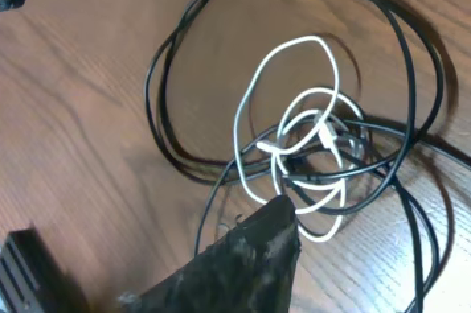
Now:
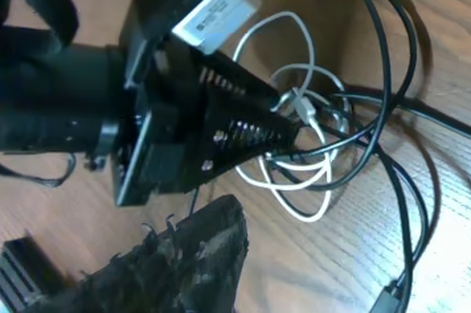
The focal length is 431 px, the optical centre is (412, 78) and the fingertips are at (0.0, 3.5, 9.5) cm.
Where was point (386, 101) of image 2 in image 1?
[409, 134]
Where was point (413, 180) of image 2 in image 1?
[427, 215]
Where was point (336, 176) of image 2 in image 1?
[349, 202]
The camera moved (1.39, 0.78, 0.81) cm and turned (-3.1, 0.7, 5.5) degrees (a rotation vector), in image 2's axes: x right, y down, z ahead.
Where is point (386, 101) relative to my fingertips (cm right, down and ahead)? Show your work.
In image 1: (409, 134)
Lens distortion: small
With the camera's turn undone = (409, 134) rotated by (3.1, -0.7, -5.5) degrees = (408, 111)
Disparity in x = 408 − 386 = 22 px
Pixels from centre = 408 − 412 = -4 px
Depth = (focal length × move right − pixels from centre × move ahead) ÷ disparity = (431 × 1.39 − (-4) × 0.81) ÷ 22 = (599.09 − (-3.24)) ÷ 22 = 602.33 ÷ 22 = 27.4 cm
Right of the camera = (x − centre x) × depth ÷ focal length = (386 − 412) × 27.4 ÷ 431 = -1.7 cm
Down from the camera = (y − centre y) × depth ÷ focal length = (101 − 78) × 27.4 ÷ 431 = 1.5 cm
From the fingertips = (right, down, depth) − fingertips = (-1.7, 1.5, 27.4) − (0.0, 3.5, 9.5) = (-1.7, -2.0, 17.9) cm
Between the fingers? no
